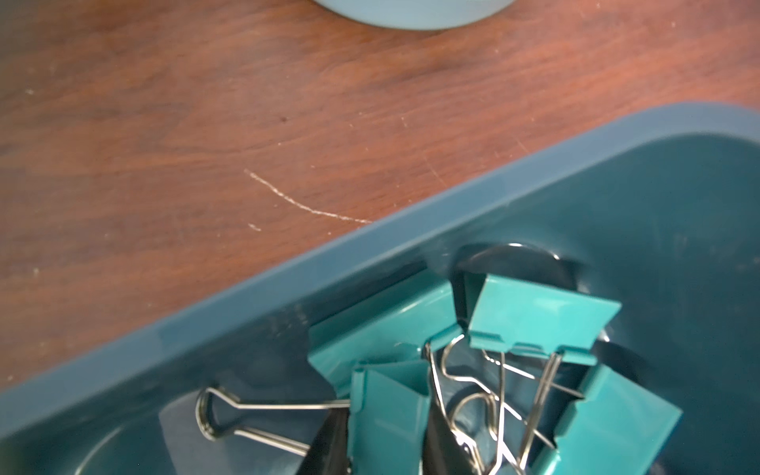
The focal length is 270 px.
From the viewpoint of someone looking back toward the camera, is the teal clip seen at (x=389, y=388) right of the blue clip seen at (x=529, y=319)? Yes.
Would pulling the blue clip seen at (x=529, y=319) toward the teal clip seen at (x=389, y=388) mean dragging it to the right in the image? No.
